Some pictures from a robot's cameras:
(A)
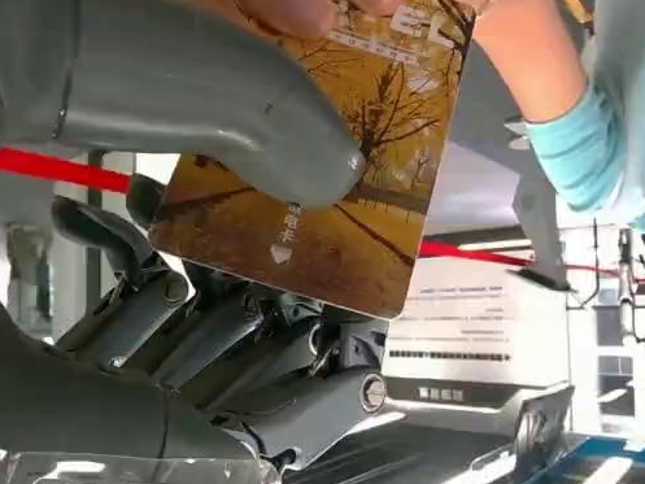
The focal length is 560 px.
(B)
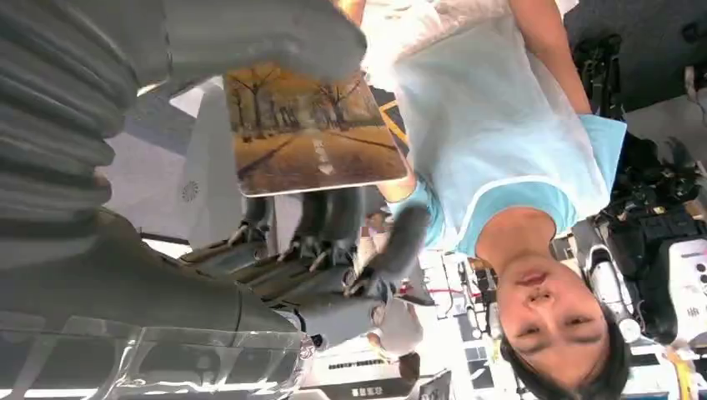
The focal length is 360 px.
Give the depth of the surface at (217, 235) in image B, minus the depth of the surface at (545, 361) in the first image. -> -4.49m.
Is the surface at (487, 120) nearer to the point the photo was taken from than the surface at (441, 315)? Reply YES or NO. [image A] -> YES.
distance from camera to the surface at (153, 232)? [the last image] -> 2.97m.
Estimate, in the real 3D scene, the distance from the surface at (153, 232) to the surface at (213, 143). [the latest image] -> 1.90m.
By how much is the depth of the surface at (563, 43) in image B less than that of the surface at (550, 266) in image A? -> 2.28m.
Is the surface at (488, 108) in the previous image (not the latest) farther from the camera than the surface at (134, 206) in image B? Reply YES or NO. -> YES.
